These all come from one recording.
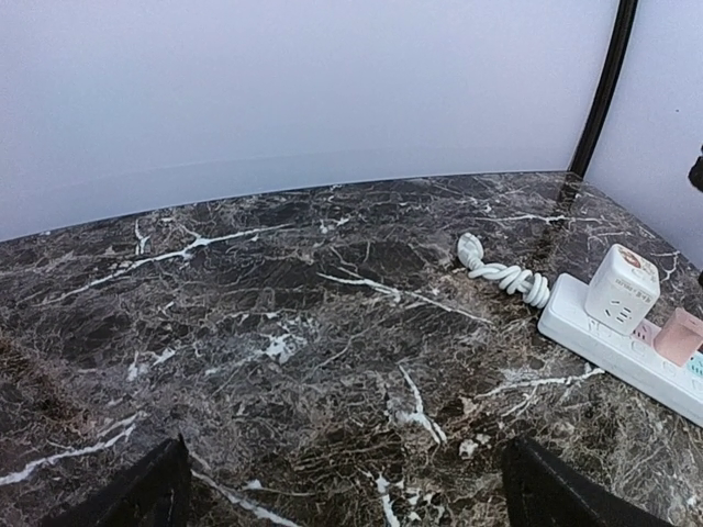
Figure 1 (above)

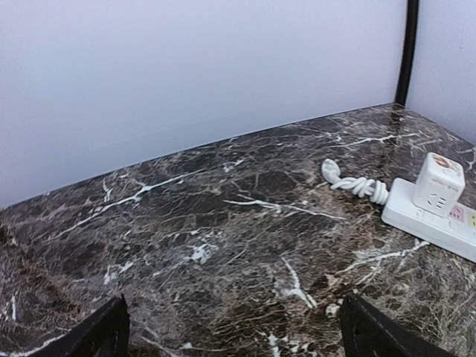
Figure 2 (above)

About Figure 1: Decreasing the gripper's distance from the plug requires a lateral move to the right.
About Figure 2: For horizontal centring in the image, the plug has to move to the left.
